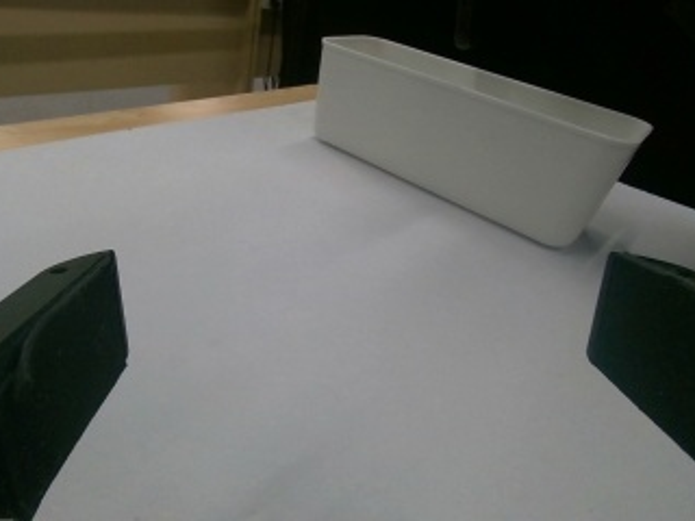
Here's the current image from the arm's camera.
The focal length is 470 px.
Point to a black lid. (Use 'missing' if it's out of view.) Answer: missing
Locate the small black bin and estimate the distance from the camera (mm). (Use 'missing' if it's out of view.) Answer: missing
